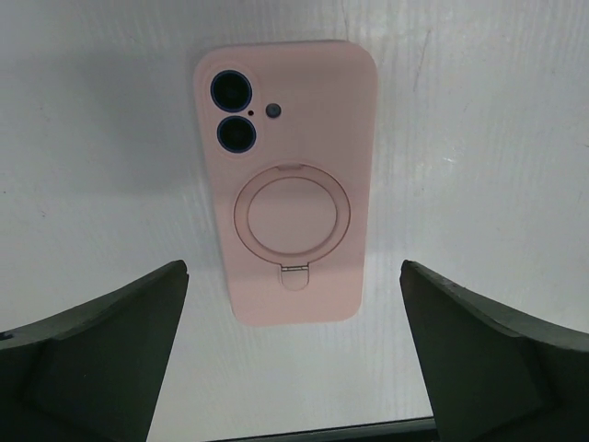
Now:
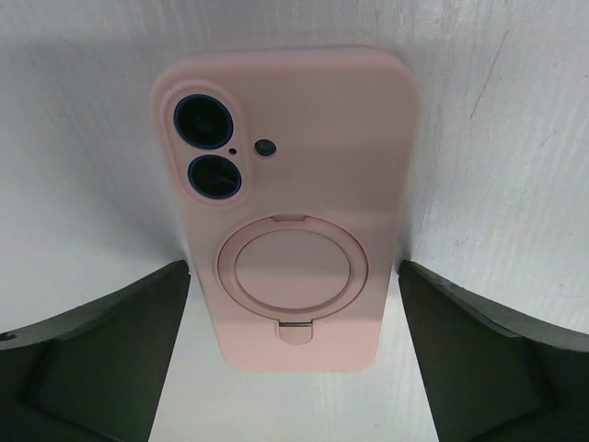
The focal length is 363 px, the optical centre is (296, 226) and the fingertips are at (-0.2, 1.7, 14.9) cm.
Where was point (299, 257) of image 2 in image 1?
[297, 205]
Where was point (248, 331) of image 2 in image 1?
[255, 279]
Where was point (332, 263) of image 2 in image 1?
[323, 207]
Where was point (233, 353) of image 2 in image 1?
[241, 304]
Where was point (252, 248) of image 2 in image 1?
[262, 195]
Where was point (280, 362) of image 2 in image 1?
[282, 310]
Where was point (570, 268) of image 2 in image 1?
[501, 213]
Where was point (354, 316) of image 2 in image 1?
[342, 257]
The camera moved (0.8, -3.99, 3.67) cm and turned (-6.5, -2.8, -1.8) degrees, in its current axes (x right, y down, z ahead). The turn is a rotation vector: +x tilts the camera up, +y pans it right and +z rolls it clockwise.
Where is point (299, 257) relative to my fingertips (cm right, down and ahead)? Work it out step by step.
In image 1: (297, 205)
Lens distortion: small
Without the rotation = (297, 205) rotated by (6.5, 2.8, 1.8) degrees = (316, 163)
Disparity in y = 163 - 257 = -94 px
Pixels from centre = 163 - 226 = -63 px
Depth = (focal length * move down - pixels from centre * move ahead) / disparity = (363 * (-3.99) - (-63) * 3.67) / (-94) = (-1448.37 - (-231.21)) / (-94) = -1217.16 / (-94) = 12.9 cm
Right of the camera = (x - centre x) * depth / focal length = (299 - 296) * 12.9 / 363 = 0.1 cm
Down from the camera = (y - centre y) * depth / focal length = (257 - 226) * 12.9 / 363 = 1.1 cm
Offset = (right, down, depth) - fingertips = (0.1, 1.1, 12.9) - (-0.2, 1.7, 14.9) = (0.3, -0.6, -2.0) cm
Would the fingertips close on that exact spot? no
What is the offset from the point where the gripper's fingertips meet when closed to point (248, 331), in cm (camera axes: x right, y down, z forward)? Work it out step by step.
In image 1: (255, 279)
Lens distortion: small
Without the rotation = (255, 279) rotated by (6.5, 2.8, 1.8) degrees = (272, 236)
Disparity in y = 236 - 331 = -95 px
Pixels from centre = 236 - 226 = 10 px
Depth = (focal length * move down - pixels from centre * move ahead) / disparity = (363 * (-3.99) - 10 * 3.67) / (-95) = (-1448.37 - 36.7) / (-95) = -1485.07 / (-95) = 15.6 cm
Right of the camera = (x - centre x) * depth / focal length = (248 - 296) * 15.6 / 363 = -2.1 cm
Down from the camera = (y - centre y) * depth / focal length = (331 - 226) * 15.6 / 363 = 4.5 cm
Offset = (right, down, depth) - fingertips = (-2.1, 4.5, 15.6) - (-0.2, 1.7, 14.9) = (-1.9, 2.8, 0.7) cm
Would the fingertips close on that exact spot? no
